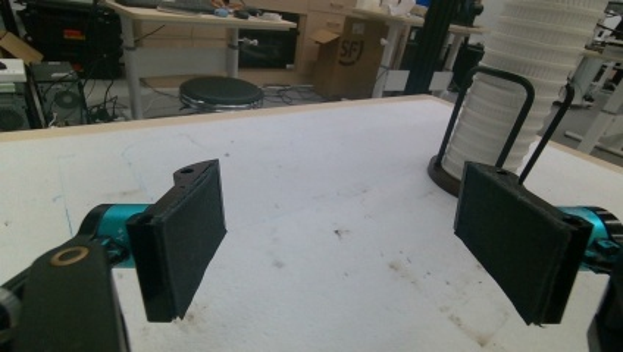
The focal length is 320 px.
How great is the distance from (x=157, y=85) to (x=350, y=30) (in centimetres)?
150.2

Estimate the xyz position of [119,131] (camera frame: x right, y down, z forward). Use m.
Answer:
(-0.216, -0.050, 0.356)

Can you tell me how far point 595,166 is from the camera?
1.604 feet

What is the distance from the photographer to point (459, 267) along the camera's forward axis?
0.245m

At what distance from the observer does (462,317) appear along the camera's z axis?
20.4 cm

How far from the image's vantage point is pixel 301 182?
1.042ft

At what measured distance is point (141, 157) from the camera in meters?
0.315

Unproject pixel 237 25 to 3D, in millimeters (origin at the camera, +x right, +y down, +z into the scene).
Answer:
(-328, -662, 1400)

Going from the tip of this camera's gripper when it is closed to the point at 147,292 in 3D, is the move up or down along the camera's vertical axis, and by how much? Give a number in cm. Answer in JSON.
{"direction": "down", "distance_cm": 1.8}

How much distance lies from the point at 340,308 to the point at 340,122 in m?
0.329

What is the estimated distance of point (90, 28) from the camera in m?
2.057

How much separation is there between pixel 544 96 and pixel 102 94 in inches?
100.29

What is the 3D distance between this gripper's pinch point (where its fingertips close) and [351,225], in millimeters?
163

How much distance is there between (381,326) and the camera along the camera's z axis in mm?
190

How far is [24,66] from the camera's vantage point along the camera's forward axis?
1.345m

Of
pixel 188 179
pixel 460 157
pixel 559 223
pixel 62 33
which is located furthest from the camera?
pixel 62 33

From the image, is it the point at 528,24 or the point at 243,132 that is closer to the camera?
the point at 528,24

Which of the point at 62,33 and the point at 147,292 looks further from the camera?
the point at 62,33

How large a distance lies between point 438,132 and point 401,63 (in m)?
2.315

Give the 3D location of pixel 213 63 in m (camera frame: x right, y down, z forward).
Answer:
(-0.588, -0.673, 1.910)

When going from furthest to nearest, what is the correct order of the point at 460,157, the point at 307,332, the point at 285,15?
the point at 285,15, the point at 460,157, the point at 307,332

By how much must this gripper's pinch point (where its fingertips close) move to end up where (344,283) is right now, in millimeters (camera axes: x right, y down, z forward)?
(13, 65, 101)

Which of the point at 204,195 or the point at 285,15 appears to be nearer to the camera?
the point at 204,195

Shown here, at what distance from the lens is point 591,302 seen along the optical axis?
0.233 metres

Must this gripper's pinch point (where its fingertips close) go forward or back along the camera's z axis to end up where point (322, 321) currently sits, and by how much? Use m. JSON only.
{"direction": "forward", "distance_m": 0.074}

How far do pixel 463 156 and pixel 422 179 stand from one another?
1.96 inches

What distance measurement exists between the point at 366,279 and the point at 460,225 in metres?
0.122
